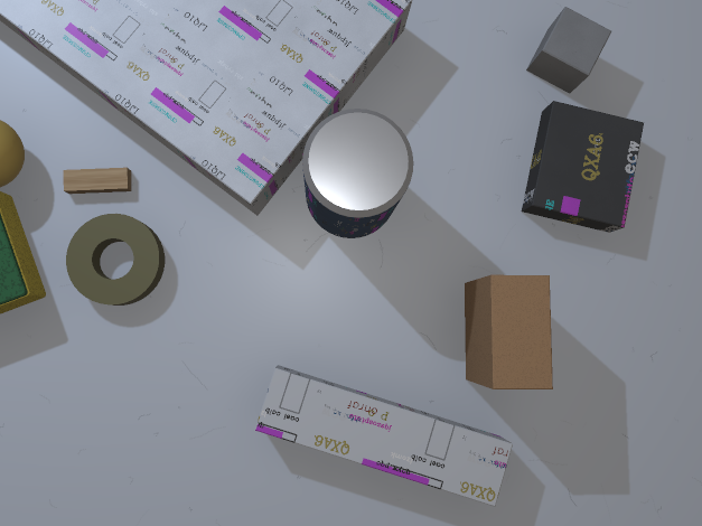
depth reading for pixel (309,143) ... 43 cm
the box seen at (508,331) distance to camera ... 45 cm
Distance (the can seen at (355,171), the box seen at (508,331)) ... 15 cm
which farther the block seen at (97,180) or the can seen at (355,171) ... the block
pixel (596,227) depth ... 54 cm
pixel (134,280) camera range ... 51 cm
